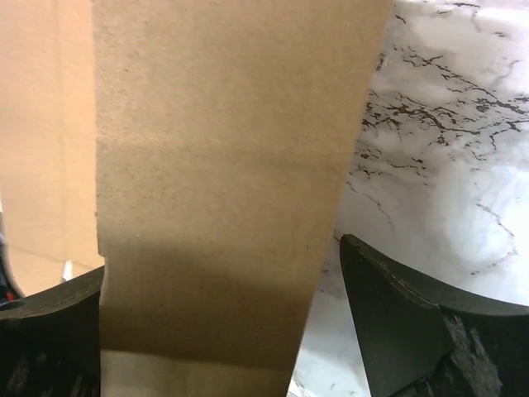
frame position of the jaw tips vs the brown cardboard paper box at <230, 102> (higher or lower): lower
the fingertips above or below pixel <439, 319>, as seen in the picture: above
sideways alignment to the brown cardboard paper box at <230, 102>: 1 millimetre to the left
